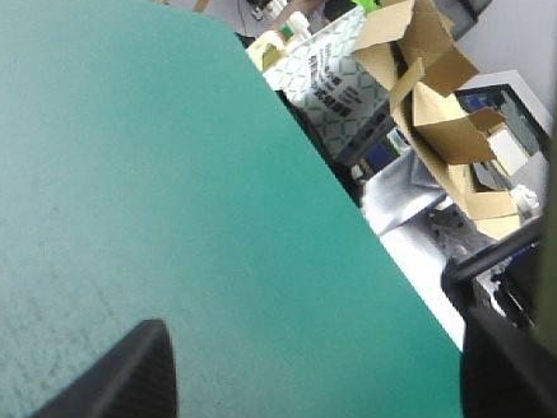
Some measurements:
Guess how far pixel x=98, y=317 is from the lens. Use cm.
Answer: around 39.0 centimeters
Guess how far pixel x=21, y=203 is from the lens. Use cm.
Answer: around 40.0 centimeters
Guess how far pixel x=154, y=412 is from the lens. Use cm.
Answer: around 10.8 centimeters
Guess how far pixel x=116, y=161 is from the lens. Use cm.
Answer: around 48.4 centimeters
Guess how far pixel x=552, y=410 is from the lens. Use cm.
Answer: around 8.1 centimeters
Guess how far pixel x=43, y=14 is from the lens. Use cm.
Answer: around 52.8 centimeters
